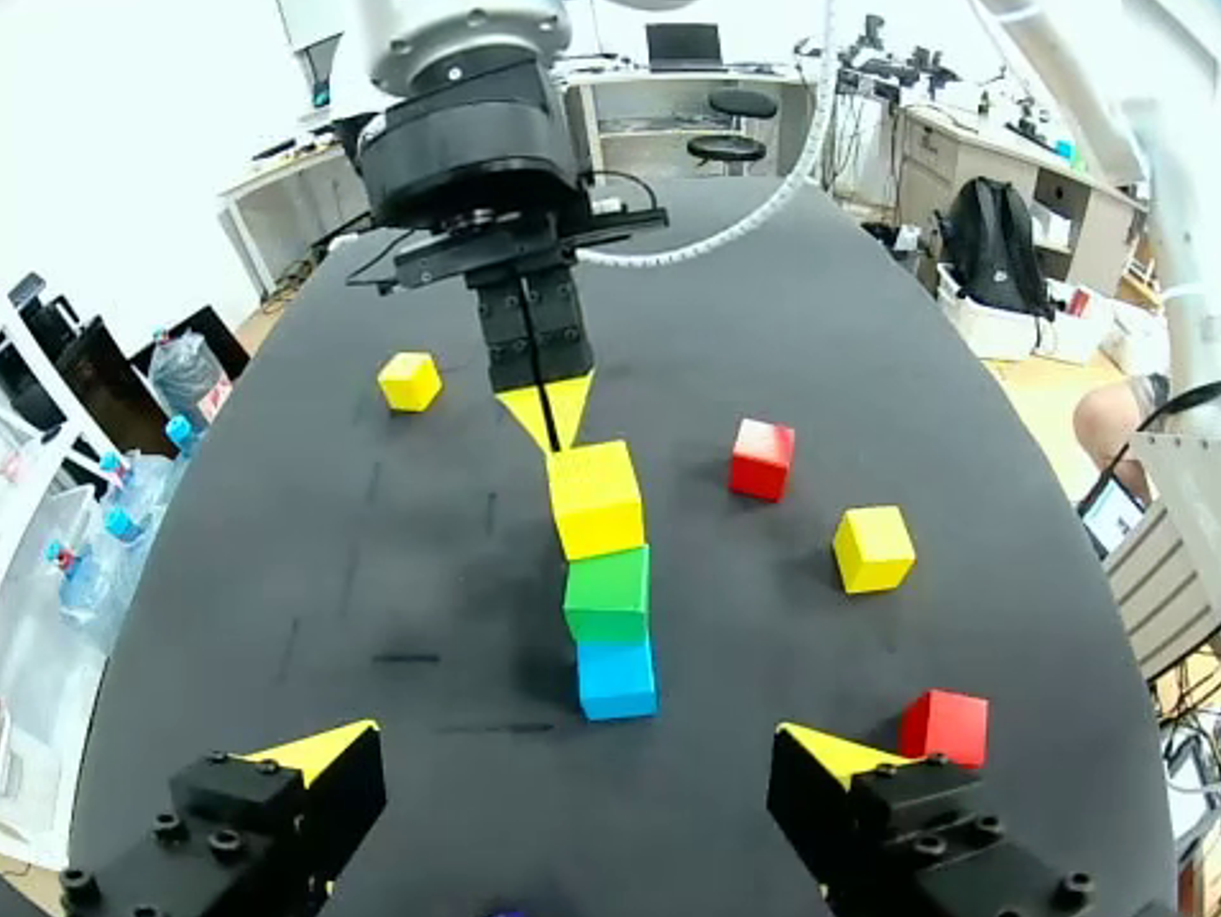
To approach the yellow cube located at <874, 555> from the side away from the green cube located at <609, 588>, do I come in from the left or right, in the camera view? right
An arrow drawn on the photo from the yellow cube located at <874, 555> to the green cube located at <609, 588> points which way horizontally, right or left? left
